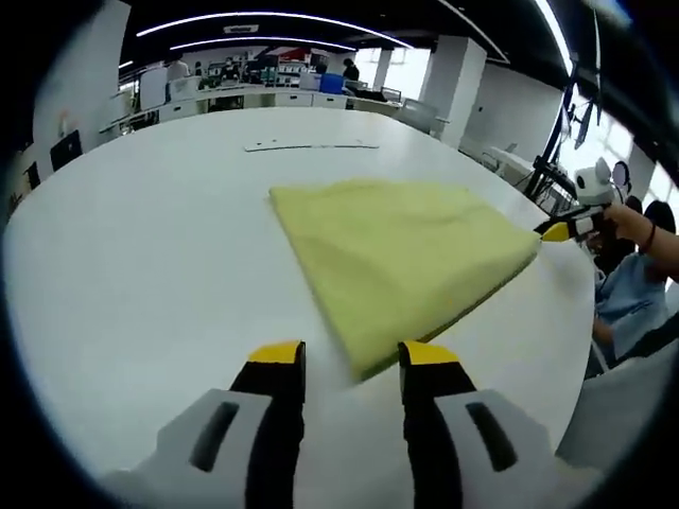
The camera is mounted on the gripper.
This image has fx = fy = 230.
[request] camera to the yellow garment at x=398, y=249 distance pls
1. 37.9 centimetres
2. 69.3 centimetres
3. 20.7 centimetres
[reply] 3
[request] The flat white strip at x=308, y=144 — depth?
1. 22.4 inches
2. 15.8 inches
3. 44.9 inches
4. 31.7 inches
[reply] 2
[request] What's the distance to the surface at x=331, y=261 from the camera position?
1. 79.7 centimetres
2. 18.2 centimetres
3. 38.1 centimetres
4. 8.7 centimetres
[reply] 2
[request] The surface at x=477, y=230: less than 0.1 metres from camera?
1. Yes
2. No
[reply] 2
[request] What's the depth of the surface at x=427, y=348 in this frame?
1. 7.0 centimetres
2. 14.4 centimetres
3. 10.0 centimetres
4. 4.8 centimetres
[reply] 3
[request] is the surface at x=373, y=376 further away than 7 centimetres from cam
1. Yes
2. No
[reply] 1
